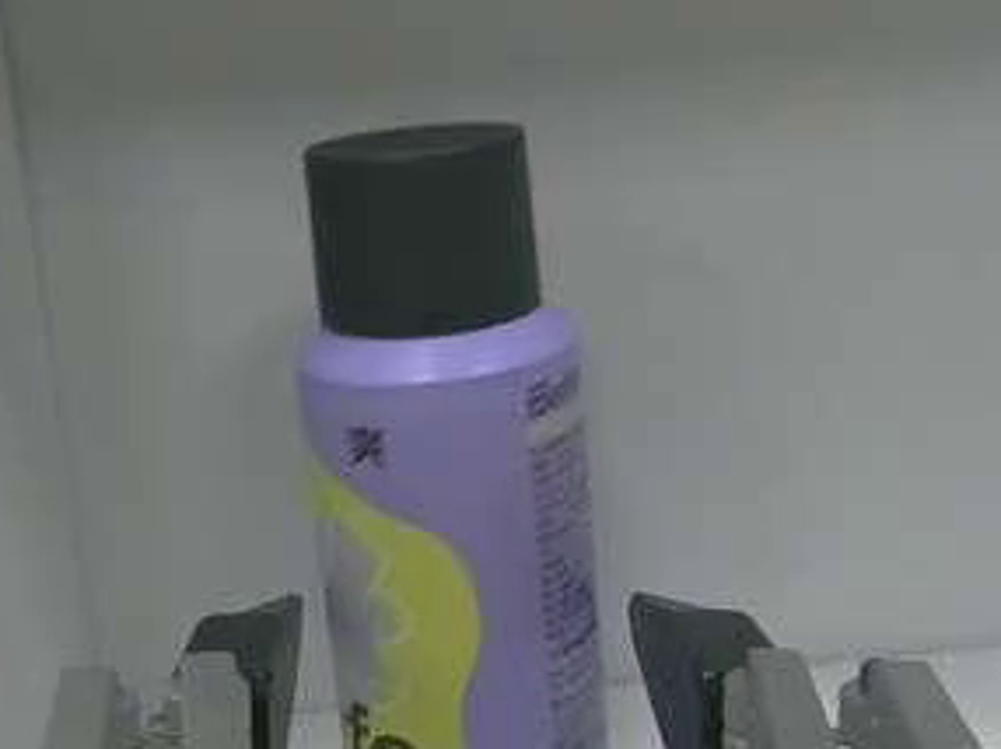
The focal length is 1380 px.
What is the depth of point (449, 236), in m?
0.198
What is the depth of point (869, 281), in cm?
26.5
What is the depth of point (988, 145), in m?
0.260
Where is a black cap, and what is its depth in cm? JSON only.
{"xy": [421, 222], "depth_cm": 19.7}
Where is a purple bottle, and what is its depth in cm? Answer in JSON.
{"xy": [439, 369], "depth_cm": 19.9}
